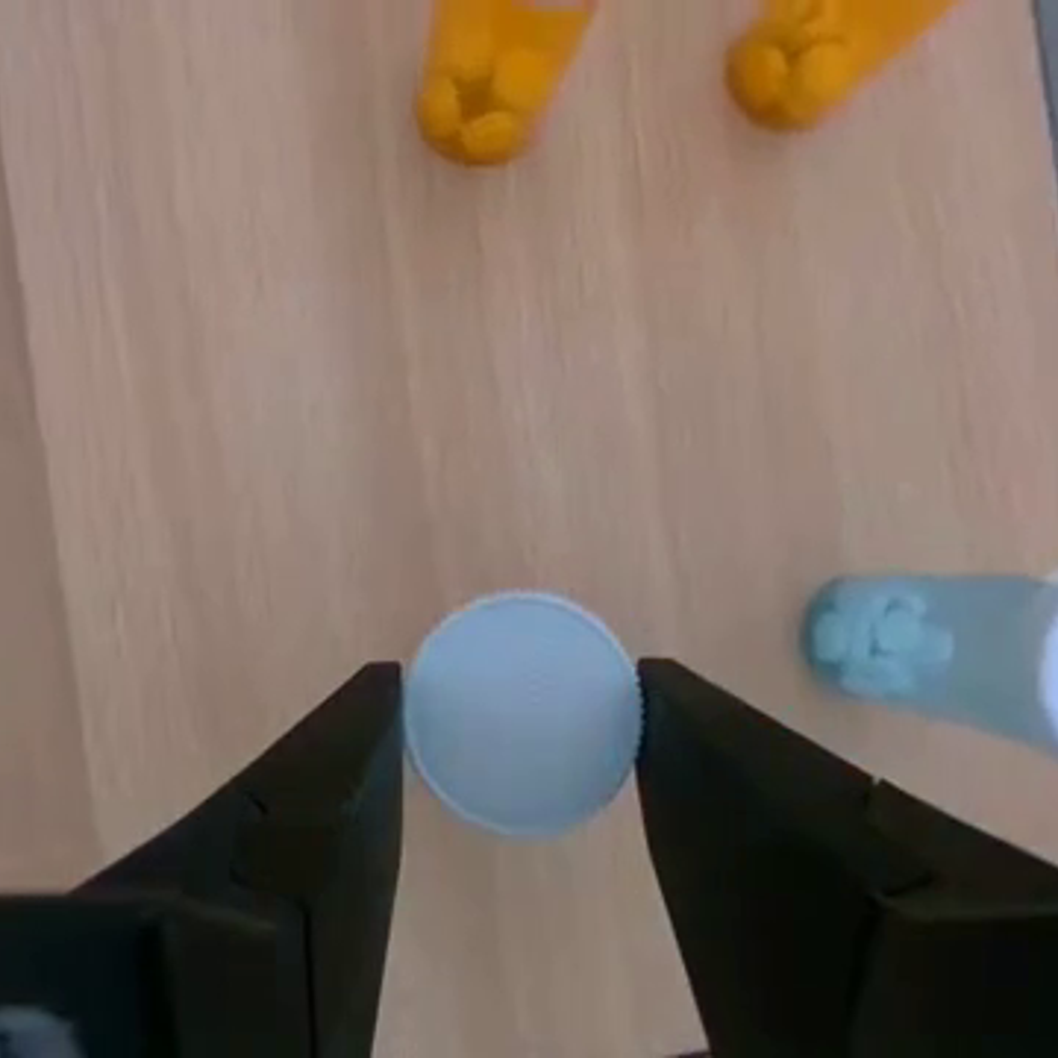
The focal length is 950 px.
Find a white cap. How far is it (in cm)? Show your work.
Location: (518, 680)
Edges: (521, 595), (521, 836)
Size in the image = 836 - 595 = 241 px
Physical size: about 2.6 cm
Distance = focal length * physical size / size in the image = 950 * 2.6 / 241 = 10.2 cm
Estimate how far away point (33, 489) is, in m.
0.21
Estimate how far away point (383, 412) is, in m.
0.17
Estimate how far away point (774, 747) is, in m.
0.08
